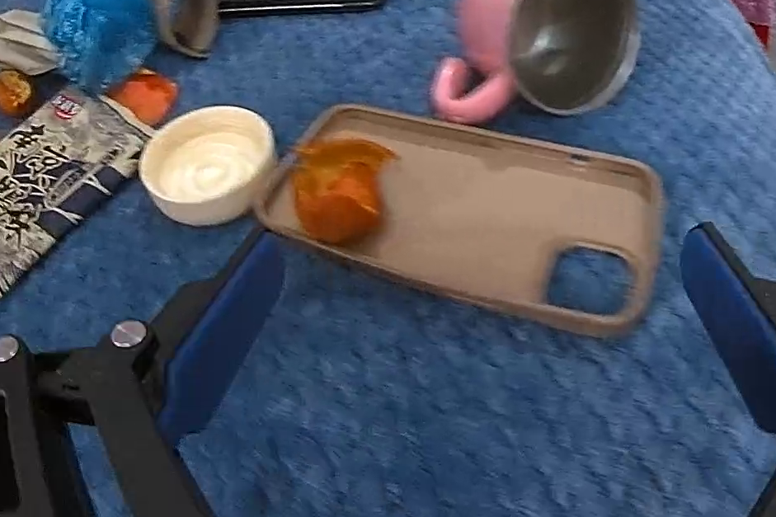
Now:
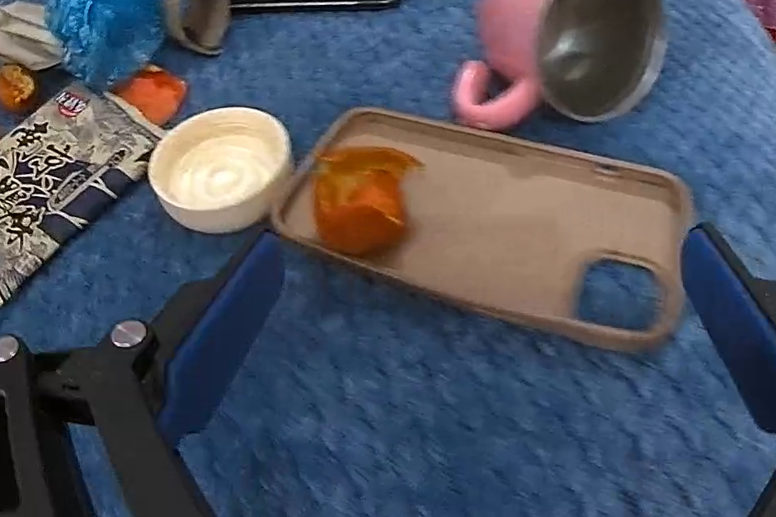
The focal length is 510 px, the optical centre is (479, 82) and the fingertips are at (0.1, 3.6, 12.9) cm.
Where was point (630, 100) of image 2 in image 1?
[605, 93]
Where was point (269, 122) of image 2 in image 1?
[255, 120]
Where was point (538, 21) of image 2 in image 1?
[510, 18]
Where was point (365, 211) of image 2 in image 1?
[342, 201]
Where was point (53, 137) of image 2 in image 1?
[49, 138]
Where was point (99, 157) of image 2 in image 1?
[93, 156]
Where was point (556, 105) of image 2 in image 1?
[531, 98]
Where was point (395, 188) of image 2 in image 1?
[372, 179]
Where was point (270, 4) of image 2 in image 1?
[258, 8]
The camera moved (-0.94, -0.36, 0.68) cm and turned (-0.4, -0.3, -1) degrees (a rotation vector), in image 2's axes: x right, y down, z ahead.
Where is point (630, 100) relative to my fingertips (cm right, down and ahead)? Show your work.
In image 1: (605, 93)
Lens distortion: too large to triangulate
Depth ≈ 23.4 cm
Right of the camera ≈ 7.1 cm
Down from the camera ≈ 0.9 cm
Offset = (right, down, depth) - fingertips = (7.1, 0.9, 23.4) - (0.1, 3.6, 12.9) = (7.0, -2.7, 10.5) cm
Would closing now pinch that exact spot? no
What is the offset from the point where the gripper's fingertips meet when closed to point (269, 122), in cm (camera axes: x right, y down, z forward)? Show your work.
In image 1: (255, 120)
Lens distortion: too large to triangulate
Depth ≈ 20.1 cm
Right of the camera ≈ -8.9 cm
Down from the camera ≈ 1.7 cm
Offset = (right, down, depth) - fingertips = (-8.9, 1.7, 20.1) - (0.1, 3.6, 12.9) = (-9.0, -1.9, 7.2) cm
Would closing now pinch that exact spot? no
